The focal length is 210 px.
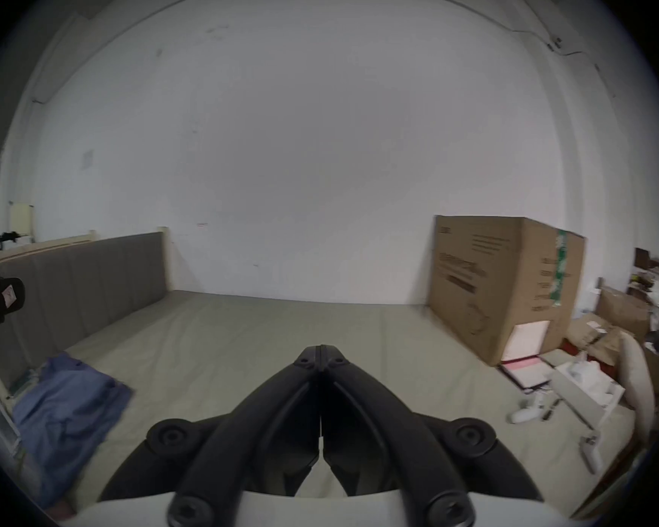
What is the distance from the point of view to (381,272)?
109.7cm

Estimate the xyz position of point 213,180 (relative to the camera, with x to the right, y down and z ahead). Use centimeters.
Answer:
(-61.3, -44.5, 97.7)

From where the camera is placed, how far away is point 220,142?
93.5 cm

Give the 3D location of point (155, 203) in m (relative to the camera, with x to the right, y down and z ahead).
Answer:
(-1.049, -0.363, 0.982)

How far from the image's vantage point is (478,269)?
27.19 inches

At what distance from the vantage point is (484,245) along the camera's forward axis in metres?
0.658

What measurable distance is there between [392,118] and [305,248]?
83.4 centimetres

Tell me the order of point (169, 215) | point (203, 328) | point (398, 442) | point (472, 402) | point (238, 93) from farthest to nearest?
1. point (169, 215)
2. point (238, 93)
3. point (203, 328)
4. point (472, 402)
5. point (398, 442)

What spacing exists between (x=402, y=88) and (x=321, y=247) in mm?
1021

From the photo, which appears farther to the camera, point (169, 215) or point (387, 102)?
point (169, 215)

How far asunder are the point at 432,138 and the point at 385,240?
25.17 inches

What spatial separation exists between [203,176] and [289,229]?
1.883 ft

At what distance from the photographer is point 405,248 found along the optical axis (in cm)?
107.6

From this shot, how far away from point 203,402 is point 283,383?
49.4 centimetres

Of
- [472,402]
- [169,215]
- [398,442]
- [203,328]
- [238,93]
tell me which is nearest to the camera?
[398,442]

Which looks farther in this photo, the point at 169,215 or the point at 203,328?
the point at 169,215

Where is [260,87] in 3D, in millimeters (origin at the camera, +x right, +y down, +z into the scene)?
(-368, -967, 875)

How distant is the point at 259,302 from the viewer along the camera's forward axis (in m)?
1.038

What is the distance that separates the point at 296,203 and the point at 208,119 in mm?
736

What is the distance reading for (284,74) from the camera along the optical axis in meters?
0.862

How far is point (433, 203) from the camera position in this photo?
1.032 m

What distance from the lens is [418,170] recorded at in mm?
996

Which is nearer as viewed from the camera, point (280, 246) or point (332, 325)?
point (332, 325)
